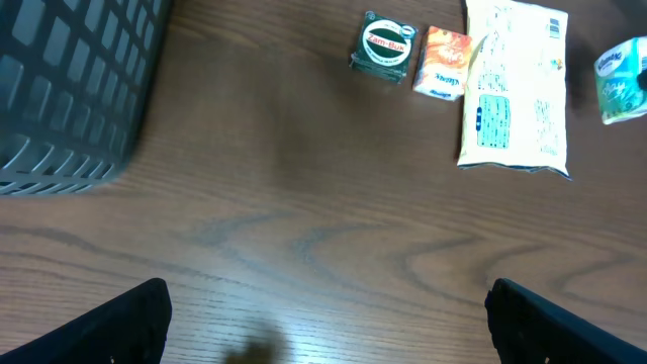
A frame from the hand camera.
**To get my fingers lined up with the packet at 516,87, which way and how far do I move sideways? [centimetres]**
21.2 centimeters right.

**To get my fingers lined up with the barcode at 553,26, which way and how far do I move sideways? [centimetres]**
26.4 centimeters right.

**Moving forward 21 centimeters along where it's aimed, does the hand stay short of the packet at 516,87?**
Yes.

**How far off is the barcode at 553,26 from whoever took this picture? [centimetres]**
Roughly 37.7 centimeters.

**In the wrist-mounted camera's picture, how far above or below the tool's aim does the packet at 516,87 appear? [centimetres]**
0.8 centimeters up.

